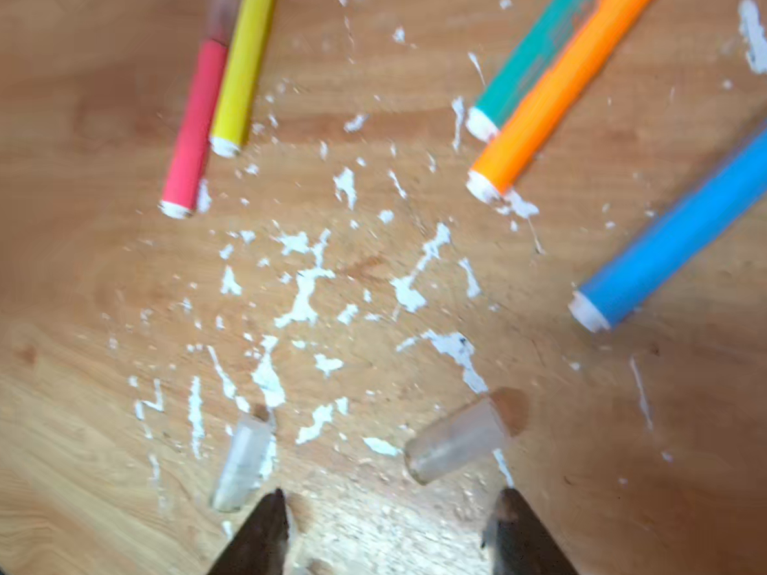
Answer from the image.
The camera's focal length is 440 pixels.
> To grab the pink pen near column 193, row 129, should the gripper move toward the left or right side of the image?
Left
> Which side should I shove the green pen near column 558, row 16 from, left or right, so it slides out of the frame across the more distant side edge?
Right
> Which way should the wrist shift in the image, left or right, to go from hovering above the green pen near column 558, row 16 to hovering above the pink pen near column 193, row 129?
Left
